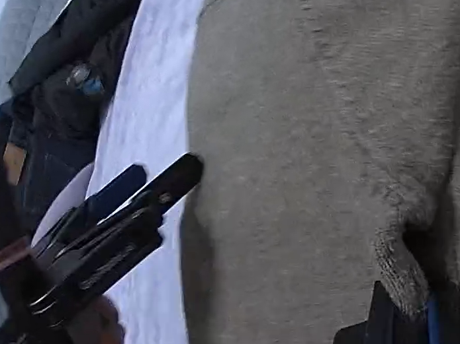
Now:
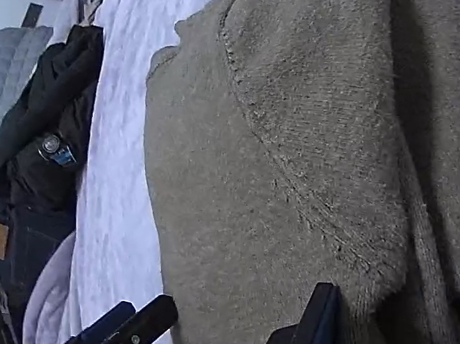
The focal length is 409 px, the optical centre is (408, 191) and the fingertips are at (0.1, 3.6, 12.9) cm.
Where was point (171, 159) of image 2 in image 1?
[214, 89]
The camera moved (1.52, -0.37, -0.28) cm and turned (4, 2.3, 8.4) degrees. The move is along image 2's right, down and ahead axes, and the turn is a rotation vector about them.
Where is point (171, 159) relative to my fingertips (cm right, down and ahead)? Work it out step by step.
Same point in image 1: (214, 89)
Lens distortion: too large to triangulate
Depth ≈ 21.4 cm
Right of the camera ≈ -14.2 cm
Down from the camera ≈ -1.9 cm
Offset = (right, down, depth) − fingertips = (-14.2, -1.9, 21.4) − (0.1, 3.6, 12.9) = (-14.3, -5.5, 8.5) cm
Between the fingers? no
